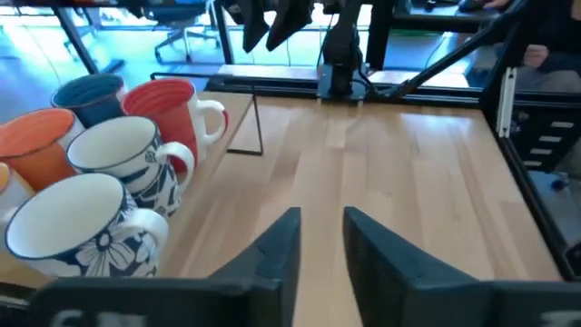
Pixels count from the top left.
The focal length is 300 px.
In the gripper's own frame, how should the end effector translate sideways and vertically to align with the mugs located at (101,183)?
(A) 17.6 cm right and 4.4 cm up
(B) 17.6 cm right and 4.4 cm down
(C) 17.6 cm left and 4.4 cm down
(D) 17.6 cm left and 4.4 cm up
(C) 17.6 cm left and 4.4 cm down
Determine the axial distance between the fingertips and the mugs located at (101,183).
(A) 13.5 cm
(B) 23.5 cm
(A) 13.5 cm
